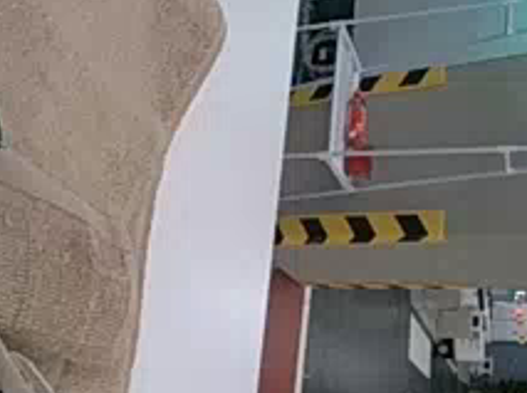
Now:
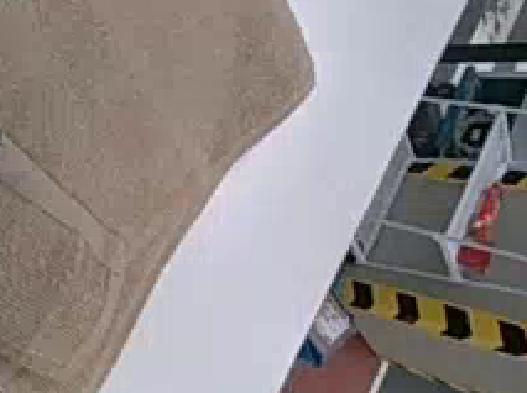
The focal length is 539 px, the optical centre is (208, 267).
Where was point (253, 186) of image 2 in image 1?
[192, 140]
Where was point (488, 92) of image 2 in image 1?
[322, 12]
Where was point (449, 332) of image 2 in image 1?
[356, 239]
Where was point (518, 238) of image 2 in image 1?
[388, 137]
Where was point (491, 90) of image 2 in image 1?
[324, 9]
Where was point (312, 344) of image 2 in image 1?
hidden
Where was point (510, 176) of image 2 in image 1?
[366, 83]
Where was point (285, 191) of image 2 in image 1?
[218, 138]
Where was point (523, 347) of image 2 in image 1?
[421, 231]
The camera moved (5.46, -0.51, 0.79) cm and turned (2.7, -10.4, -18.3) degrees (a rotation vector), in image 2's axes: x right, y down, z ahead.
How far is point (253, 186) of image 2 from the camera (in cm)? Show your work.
In image 1: (192, 140)
Lens distortion: small
Without the rotation = (192, 140) rotated by (-2.7, 10.4, 18.3) degrees = (326, 181)
Disparity in x = 326 − 253 = 73 px
Pixels from centre = 326 − 208 = 118 px
Depth = (focal length × move right − pixels from centre × move ahead) / disparity = (539 × 5.46 − 118 × 0.79) / 73 = (2942.94 − 93.22) / 73 = 2849.72 / 73 = 39.0 cm
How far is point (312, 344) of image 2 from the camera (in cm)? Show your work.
In image 1: hidden, so can't triangulate
Depth by eye ≈ 204.3 cm
